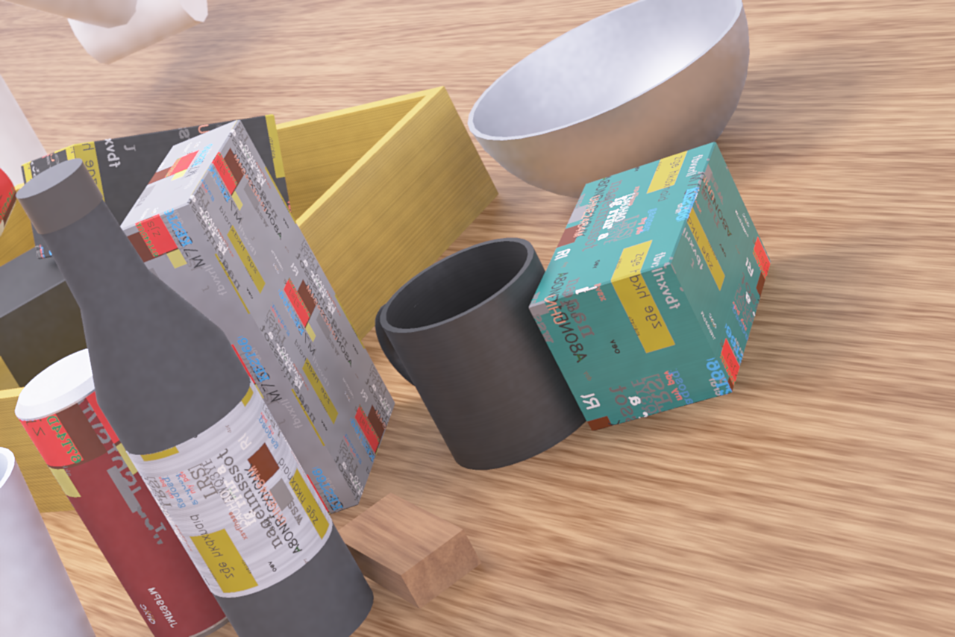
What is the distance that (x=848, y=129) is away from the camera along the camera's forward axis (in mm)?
1222

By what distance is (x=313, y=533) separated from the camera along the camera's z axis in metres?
0.976

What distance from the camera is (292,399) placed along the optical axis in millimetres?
1073

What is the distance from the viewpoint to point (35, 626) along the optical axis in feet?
3.368

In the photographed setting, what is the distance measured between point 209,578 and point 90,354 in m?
0.110

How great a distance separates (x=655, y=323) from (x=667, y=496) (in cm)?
8.6

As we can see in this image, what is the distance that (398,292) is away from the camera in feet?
3.568

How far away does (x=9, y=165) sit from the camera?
1700 mm

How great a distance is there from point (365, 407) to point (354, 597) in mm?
169

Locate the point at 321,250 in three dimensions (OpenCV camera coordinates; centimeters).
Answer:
(-8.5, -3.7, 126.1)

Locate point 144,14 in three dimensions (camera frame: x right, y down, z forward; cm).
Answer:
(-27.6, -25.2, 191.5)

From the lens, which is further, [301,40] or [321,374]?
[301,40]

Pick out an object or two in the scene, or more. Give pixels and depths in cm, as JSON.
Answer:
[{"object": "box", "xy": [653, 289], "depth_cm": 100.4}]

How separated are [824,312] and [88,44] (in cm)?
103.1

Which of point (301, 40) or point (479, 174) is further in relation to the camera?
point (301, 40)

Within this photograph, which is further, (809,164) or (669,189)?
(809,164)

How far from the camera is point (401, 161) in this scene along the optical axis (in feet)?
4.323

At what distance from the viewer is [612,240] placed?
1.047 m
